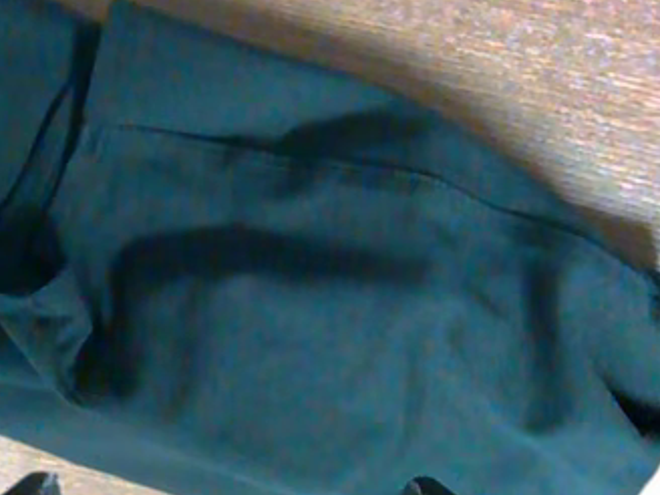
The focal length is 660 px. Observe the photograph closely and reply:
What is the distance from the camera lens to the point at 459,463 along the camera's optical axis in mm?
253

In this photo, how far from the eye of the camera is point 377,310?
236 millimetres

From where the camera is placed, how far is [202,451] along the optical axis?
9.12 inches

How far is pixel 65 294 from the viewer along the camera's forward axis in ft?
0.696

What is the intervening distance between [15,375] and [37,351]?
0.049 feet

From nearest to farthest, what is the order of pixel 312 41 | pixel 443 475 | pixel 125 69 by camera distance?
pixel 125 69 → pixel 312 41 → pixel 443 475

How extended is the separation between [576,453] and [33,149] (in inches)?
8.82

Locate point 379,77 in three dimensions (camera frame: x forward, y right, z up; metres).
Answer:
(0.239, 0.017, 0.060)

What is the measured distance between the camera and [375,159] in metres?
0.234

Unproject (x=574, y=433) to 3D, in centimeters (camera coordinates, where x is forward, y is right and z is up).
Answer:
(24.9, 8.7, -6.7)

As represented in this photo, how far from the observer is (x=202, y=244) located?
0.227 meters

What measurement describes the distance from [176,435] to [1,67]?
0.142 meters

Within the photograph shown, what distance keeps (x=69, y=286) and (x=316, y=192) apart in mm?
92

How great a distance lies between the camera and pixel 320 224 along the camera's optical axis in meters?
0.232

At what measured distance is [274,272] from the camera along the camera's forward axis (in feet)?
0.751

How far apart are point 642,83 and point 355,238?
115mm

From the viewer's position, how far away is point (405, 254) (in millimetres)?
239

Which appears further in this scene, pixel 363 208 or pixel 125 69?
pixel 363 208

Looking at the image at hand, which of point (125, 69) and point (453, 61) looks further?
point (453, 61)

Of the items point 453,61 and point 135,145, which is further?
point 453,61

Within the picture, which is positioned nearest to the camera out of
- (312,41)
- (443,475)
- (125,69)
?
(125,69)

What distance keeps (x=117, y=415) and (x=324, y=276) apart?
0.290ft

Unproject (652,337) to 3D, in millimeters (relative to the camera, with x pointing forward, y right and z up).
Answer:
(259, 117, -33)
